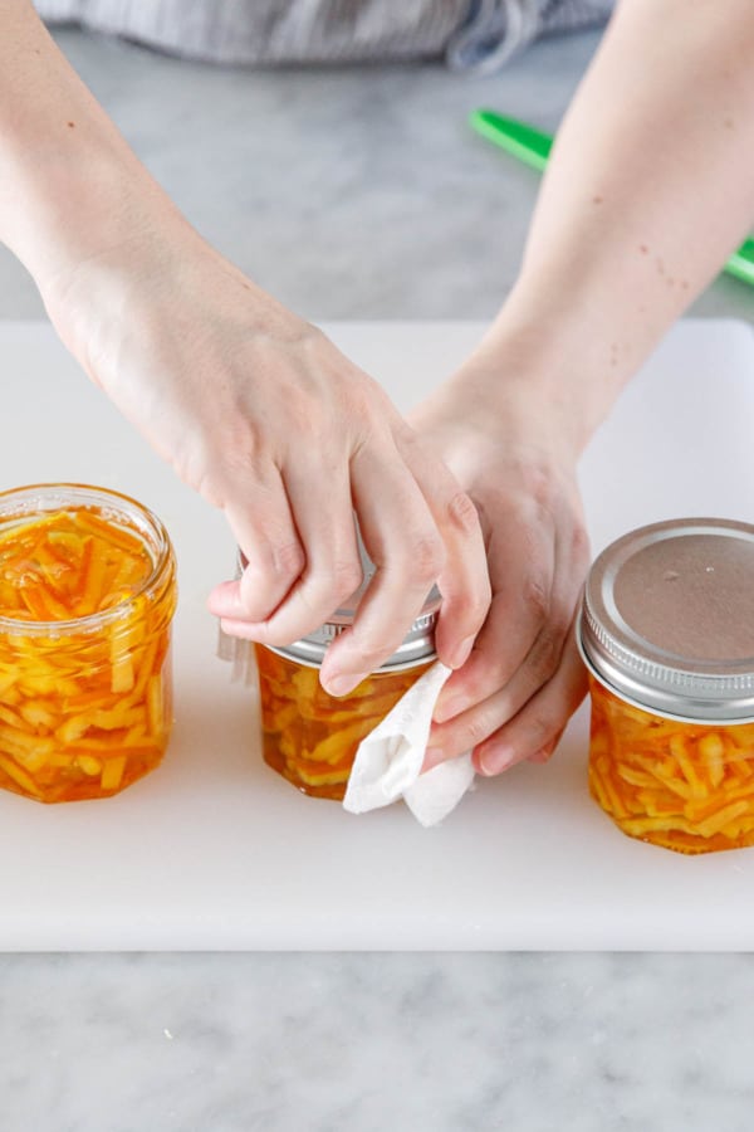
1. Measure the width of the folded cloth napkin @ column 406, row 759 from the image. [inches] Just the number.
2.2
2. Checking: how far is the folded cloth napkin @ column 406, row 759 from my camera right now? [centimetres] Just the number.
94.0
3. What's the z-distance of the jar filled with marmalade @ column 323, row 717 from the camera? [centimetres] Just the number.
95.4
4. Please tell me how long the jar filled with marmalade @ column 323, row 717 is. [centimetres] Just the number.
8.9
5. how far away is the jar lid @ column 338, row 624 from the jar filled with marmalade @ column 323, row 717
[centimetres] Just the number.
4.7
